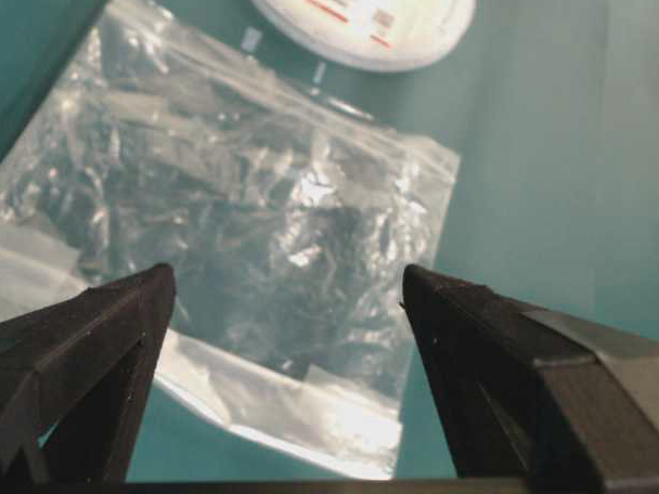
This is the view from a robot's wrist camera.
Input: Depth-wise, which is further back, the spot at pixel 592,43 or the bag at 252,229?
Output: spot at pixel 592,43
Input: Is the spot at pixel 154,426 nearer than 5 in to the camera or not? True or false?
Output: false
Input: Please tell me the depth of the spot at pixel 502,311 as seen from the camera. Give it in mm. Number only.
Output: 112
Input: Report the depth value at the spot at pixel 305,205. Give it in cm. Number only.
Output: 39
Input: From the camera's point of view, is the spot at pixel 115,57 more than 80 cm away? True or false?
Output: false
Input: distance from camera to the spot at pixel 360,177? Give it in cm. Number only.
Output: 41
